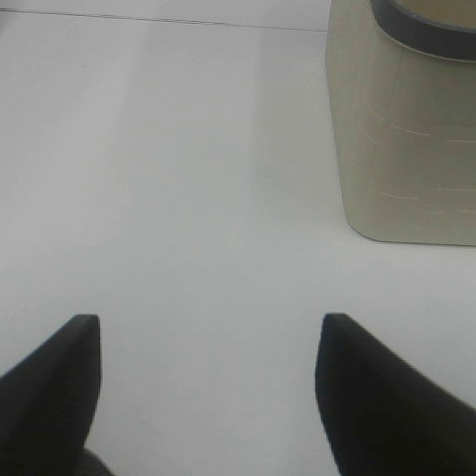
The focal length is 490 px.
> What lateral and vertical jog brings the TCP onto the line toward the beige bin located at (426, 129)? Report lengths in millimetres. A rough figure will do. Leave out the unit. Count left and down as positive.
(-152, -10)
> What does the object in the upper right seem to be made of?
It looks like it is made of plastic, though the photo alone can't confirm that.
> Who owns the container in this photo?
I can't tell who owns it from the photo.
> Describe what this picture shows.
A beige container with a dark rim stands at the upper right of a plain, pale surface, with the gripper's dark fingers reaching in from the bottom.
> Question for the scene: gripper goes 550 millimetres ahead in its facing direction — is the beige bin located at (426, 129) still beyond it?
No
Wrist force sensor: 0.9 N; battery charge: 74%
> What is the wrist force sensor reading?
The wrist force sensor reads 0.9 N.
